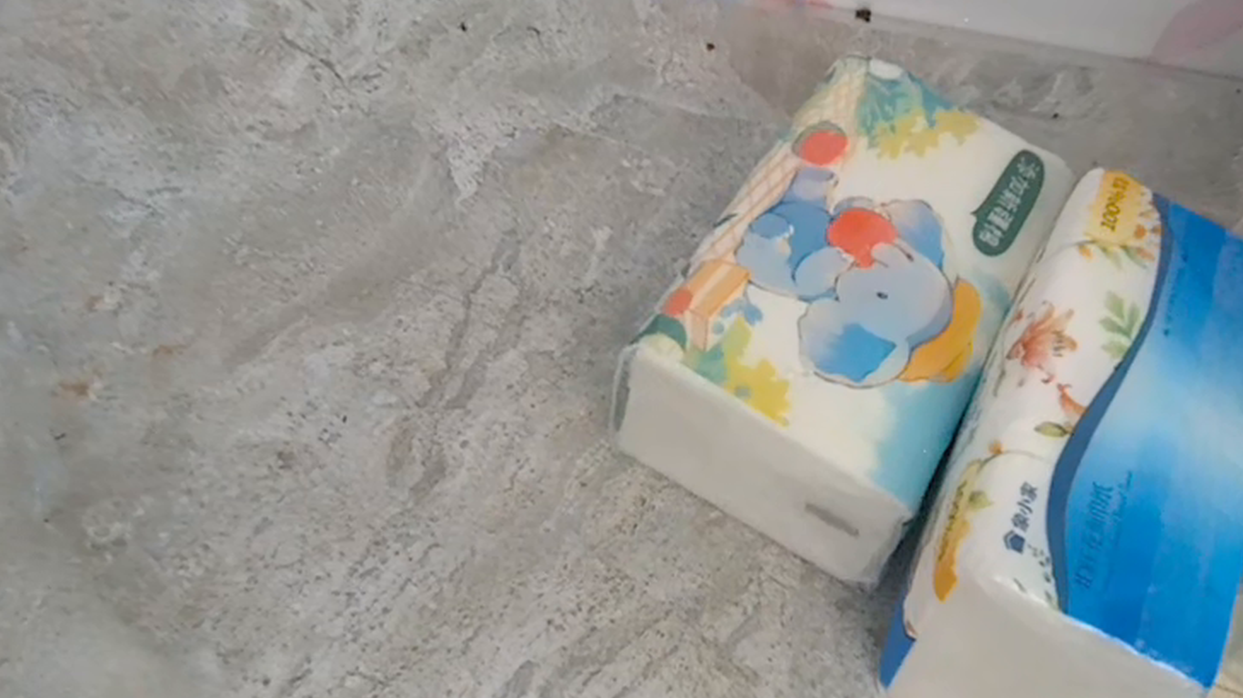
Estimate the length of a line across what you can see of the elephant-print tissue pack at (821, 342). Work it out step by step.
True span ≈ 14.2 cm
Opposite edges: (725, 509), (958, 108)
Span in the image = √((958 − 725)² + (509 − 108)²) = 464 px
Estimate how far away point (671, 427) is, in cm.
33.2
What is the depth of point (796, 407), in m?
0.31
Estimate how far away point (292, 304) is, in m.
0.36
